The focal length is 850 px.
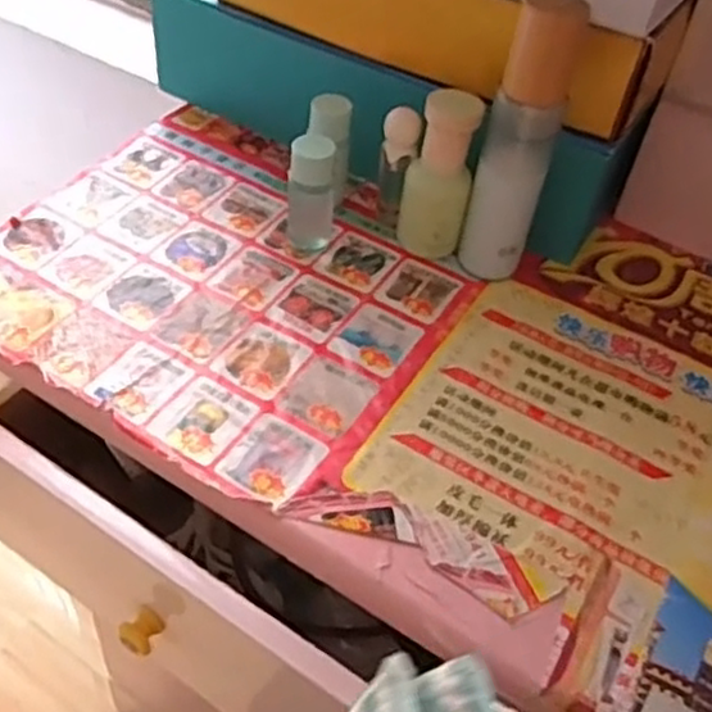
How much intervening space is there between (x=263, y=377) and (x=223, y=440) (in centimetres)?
5.0

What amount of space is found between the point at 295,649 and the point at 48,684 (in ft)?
2.58

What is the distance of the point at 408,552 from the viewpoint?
1.360 ft

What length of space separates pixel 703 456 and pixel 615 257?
0.17 meters

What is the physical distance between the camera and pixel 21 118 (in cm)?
125.1

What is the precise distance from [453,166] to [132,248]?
0.700ft

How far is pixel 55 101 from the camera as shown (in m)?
1.18

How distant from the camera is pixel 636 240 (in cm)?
62.0

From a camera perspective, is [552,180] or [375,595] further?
[552,180]

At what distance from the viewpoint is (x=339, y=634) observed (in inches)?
21.34

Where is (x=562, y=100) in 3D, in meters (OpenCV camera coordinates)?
(0.115, -0.143, 0.475)

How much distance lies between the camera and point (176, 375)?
0.48 metres

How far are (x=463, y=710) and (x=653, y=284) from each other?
383mm

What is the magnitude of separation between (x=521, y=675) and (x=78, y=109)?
1.03m

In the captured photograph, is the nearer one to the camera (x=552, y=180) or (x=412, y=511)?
(x=412, y=511)

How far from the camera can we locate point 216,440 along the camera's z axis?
449mm

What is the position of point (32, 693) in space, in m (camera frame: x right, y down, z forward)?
(-0.401, 0.418, 1.047)

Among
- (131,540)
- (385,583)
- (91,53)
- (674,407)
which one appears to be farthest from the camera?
(91,53)

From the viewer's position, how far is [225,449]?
17.55 inches

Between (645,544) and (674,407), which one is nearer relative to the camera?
(645,544)

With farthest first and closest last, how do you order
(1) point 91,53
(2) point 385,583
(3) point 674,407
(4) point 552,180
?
(1) point 91,53
(4) point 552,180
(3) point 674,407
(2) point 385,583

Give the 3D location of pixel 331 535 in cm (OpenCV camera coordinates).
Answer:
(-1.2, 8.7, 41.7)

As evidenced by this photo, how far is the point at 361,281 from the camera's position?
549 millimetres
